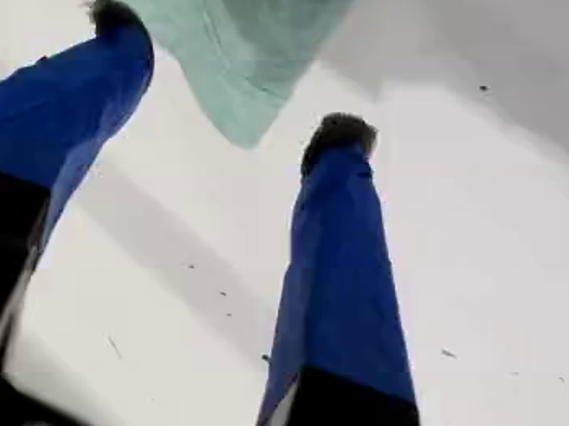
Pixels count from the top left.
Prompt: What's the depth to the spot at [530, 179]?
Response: 0.199 m

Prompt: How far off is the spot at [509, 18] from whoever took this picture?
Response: 0.182 m

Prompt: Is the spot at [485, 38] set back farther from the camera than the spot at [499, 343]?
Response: no

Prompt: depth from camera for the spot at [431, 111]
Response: 0.207 m

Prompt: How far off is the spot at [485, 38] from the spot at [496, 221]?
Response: 0.051 m

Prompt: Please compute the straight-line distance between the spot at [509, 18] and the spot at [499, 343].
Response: 0.099 m

